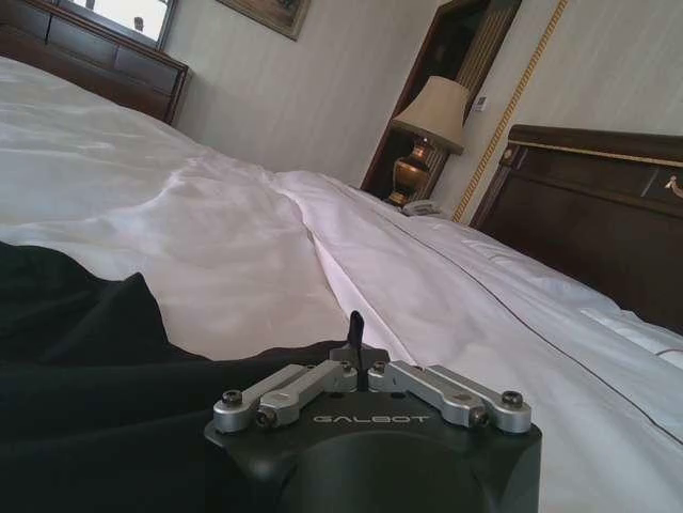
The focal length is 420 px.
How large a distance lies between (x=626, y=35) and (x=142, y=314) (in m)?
1.983

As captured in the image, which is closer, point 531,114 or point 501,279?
point 501,279

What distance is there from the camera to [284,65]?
3.140m

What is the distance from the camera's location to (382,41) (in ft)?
10.666

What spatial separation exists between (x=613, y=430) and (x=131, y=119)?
1.250 meters

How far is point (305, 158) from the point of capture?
134.31 inches

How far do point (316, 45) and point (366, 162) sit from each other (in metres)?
0.982

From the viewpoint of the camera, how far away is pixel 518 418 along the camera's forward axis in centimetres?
11.6

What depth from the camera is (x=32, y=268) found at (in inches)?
10.40

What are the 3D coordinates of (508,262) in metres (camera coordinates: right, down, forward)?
(0.493, 0.008, 1.199)

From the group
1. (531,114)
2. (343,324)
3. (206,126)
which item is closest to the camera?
(343,324)

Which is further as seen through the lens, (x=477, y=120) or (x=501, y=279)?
(x=477, y=120)

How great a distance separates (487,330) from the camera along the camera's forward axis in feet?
1.293

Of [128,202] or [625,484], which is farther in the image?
[128,202]

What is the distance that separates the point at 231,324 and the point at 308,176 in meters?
0.938

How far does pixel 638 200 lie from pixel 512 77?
1.118 metres

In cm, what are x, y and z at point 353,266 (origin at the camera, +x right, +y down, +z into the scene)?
(2.0, 0.9, 50.6)

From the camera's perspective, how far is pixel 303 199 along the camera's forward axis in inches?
32.90

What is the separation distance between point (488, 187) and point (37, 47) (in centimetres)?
259.2

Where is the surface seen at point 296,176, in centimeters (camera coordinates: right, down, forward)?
(-11.7, -23.8, 120.6)

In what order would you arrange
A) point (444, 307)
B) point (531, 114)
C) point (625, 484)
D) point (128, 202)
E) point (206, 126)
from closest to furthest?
point (625, 484)
point (444, 307)
point (128, 202)
point (531, 114)
point (206, 126)

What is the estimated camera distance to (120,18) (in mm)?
2768

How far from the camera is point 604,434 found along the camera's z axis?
0.248 m
